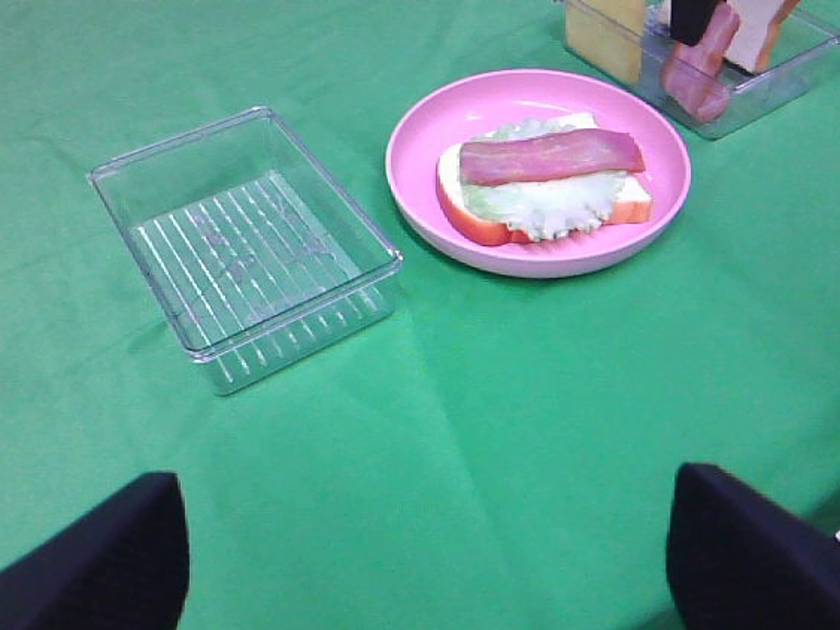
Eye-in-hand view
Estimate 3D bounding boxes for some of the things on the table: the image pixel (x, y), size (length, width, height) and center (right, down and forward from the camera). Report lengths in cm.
1. clear plastic container: [255, 259]; [19.1, 13.2, 5.0]; [-11.1, -4.9, 47.9] cm

